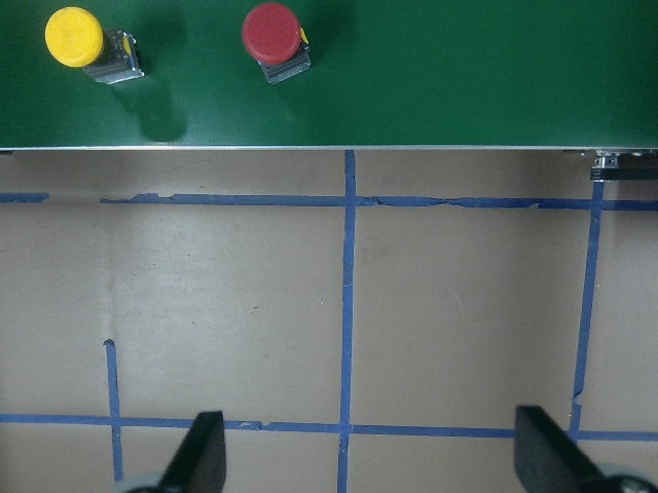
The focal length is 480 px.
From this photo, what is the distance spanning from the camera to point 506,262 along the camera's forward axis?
0.473 m

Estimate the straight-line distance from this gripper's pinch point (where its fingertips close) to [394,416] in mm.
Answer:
365

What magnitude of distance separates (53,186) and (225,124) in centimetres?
21.4

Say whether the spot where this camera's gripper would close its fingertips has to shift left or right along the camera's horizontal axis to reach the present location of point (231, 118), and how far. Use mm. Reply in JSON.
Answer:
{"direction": "left", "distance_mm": 92}

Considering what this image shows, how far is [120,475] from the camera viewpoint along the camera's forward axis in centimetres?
52.2

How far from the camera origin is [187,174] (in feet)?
1.543

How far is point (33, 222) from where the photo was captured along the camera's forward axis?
1.584ft

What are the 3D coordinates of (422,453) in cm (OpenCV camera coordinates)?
(9.6, 21.9, 50.6)

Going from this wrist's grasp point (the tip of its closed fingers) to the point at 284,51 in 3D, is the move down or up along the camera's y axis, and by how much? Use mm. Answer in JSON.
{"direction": "up", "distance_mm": 192}

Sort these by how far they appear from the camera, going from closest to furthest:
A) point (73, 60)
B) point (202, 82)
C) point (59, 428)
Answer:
1. point (73, 60)
2. point (202, 82)
3. point (59, 428)

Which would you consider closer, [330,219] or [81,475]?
[330,219]

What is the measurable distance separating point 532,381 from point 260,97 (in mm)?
384

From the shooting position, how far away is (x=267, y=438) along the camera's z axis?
50.9 cm

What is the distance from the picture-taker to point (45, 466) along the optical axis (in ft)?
1.718

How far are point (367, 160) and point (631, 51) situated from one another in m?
0.230

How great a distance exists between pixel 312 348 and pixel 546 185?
282 mm

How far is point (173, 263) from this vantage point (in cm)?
48.5

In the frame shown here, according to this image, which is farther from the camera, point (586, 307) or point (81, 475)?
point (81, 475)

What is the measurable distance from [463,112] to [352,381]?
285 millimetres

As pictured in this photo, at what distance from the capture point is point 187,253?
48.2 cm

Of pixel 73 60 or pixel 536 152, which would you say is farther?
pixel 536 152

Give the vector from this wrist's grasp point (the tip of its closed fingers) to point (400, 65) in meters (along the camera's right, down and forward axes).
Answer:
(0.043, -0.201, 0.217)

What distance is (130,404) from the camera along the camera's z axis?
50.9cm

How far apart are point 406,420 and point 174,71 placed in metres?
0.401

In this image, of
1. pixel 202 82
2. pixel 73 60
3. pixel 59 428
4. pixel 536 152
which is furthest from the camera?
pixel 59 428

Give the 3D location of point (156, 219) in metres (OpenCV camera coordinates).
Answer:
(-0.174, -0.027, 0.478)

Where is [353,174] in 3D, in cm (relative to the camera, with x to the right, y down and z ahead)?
(2.1, -7.1, 46.5)
